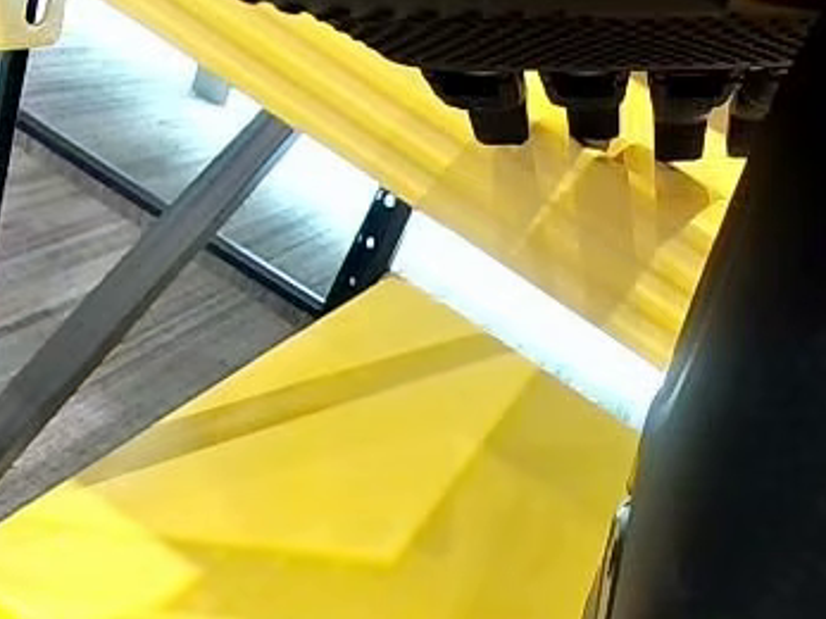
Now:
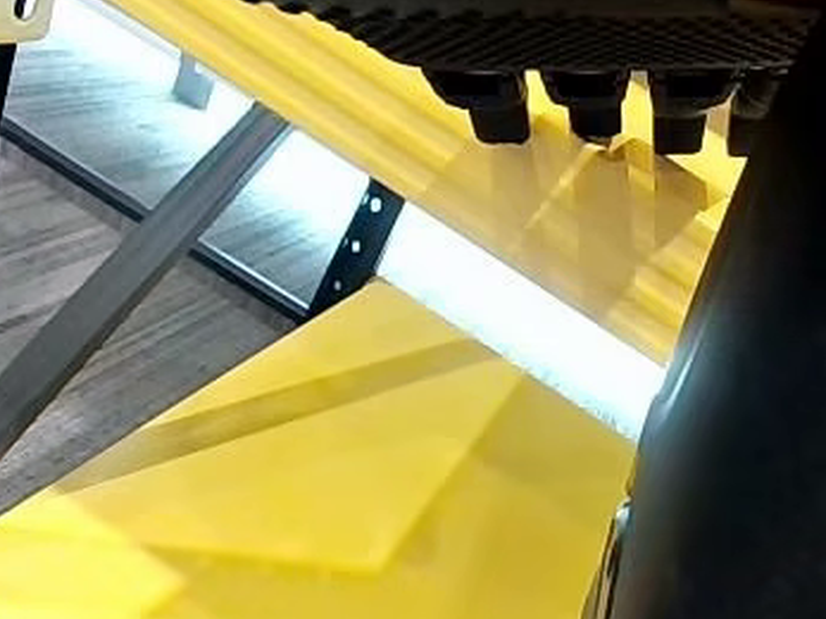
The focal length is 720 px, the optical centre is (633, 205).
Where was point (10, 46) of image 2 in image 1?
[23, 51]
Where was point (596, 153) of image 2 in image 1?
[595, 158]
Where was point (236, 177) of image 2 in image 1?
[249, 175]
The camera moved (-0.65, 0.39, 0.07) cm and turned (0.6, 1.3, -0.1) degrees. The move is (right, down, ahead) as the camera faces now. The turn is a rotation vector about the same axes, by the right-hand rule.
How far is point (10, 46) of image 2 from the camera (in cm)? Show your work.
Same point in image 1: (23, 51)
Lens distortion: small
Without the rotation = (23, 51) rotated by (-0.6, -1.3, 0.1) degrees = (-4, 55)
Disparity in x = -4 − 10 = -14 px
Pixels from centre = -4 − 633 = -637 px
Depth = (focal length × move right − pixels from centre × move ahead) ÷ disparity = (720 × (-0.65) − (-637) × 0.07) ÷ (-14) = (-468 − (-44.59)) ÷ (-14) = -423.41 ÷ (-14) = 30.2 cm
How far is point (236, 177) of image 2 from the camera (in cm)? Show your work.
Same point in image 1: (249, 175)
Lens distortion: small
Without the rotation = (249, 175) rotated by (-0.6, -1.3, 0.1) degrees = (228, 182)
Disparity in x = 228 − 236 = -8 px, too small to triangulate
Depth ≈ 54.0 cm
